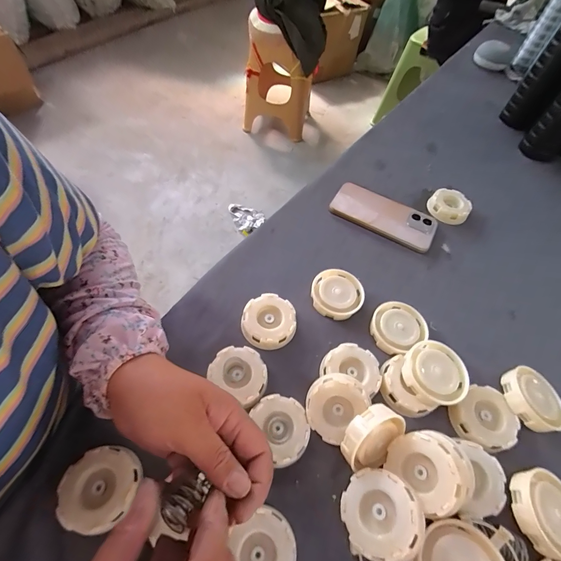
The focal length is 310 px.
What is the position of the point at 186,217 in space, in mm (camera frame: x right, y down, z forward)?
(-414, -277, 1379)

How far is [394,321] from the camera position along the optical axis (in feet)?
1.274

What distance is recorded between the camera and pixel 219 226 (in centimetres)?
139.7

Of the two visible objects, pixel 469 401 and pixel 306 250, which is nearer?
pixel 469 401

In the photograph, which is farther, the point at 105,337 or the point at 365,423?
the point at 365,423

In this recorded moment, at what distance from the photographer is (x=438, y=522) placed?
0.881 feet

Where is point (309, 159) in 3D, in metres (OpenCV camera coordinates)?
(0.148, -0.621, 1.608)

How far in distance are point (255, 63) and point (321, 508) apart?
1.687 meters

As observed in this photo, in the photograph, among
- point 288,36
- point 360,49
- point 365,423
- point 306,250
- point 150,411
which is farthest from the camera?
point 360,49

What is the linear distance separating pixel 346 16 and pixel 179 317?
2.067 m

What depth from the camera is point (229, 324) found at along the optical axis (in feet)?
1.285

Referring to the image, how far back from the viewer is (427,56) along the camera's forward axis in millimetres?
1516

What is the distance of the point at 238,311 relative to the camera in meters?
0.404

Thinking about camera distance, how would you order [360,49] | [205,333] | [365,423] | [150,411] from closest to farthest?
[150,411], [365,423], [205,333], [360,49]

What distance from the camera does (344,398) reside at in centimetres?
31.8

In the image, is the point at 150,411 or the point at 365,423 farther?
the point at 365,423

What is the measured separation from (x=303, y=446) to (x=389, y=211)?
0.379m

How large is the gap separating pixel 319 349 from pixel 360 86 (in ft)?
7.509

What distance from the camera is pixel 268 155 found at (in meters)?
1.704

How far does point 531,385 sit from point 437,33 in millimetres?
1667

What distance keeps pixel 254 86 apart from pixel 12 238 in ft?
5.291

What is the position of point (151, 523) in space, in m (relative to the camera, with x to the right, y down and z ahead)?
(-0.077, 0.145, 0.187)

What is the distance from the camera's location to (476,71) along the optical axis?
0.875 meters
